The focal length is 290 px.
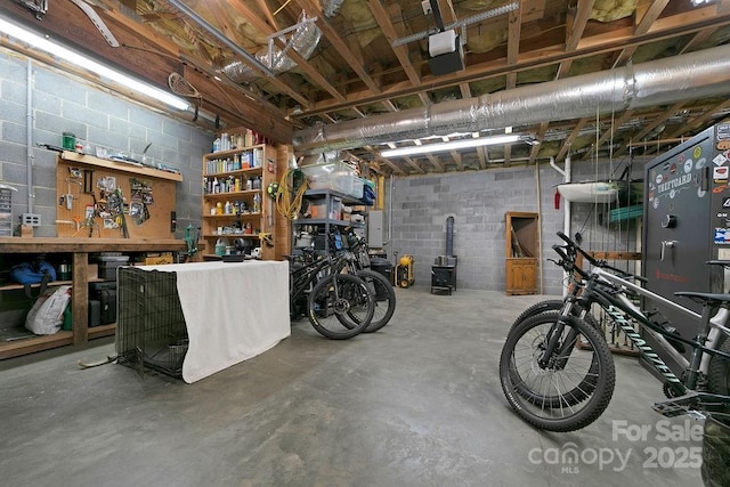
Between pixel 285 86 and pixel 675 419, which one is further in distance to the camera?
pixel 285 86

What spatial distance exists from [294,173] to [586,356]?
423cm

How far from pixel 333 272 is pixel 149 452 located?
86.5 inches

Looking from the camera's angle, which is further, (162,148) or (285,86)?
(162,148)

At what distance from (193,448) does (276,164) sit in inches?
150

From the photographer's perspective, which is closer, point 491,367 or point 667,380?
point 667,380

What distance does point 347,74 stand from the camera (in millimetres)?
3766

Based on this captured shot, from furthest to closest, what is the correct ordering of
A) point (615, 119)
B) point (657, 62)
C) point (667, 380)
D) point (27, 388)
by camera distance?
1. point (615, 119)
2. point (657, 62)
3. point (27, 388)
4. point (667, 380)

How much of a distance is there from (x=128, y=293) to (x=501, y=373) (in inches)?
116

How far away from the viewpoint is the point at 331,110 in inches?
160

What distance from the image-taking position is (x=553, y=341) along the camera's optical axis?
5.63 feet

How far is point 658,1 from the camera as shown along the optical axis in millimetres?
2162

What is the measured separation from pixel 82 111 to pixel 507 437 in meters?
5.32

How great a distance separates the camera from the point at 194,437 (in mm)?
1549

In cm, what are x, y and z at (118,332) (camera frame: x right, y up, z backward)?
(-212, -76, -249)

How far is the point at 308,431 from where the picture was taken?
1604mm

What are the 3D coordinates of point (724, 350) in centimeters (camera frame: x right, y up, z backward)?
(172, -51, -139)

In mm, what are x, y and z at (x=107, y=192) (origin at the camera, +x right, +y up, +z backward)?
(-3315, 661, -3736)

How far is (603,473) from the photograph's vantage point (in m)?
1.35

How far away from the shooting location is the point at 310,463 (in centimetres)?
138

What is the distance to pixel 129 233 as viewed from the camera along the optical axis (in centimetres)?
396

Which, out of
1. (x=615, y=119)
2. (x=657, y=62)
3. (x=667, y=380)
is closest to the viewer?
(x=667, y=380)

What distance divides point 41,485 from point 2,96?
149 inches
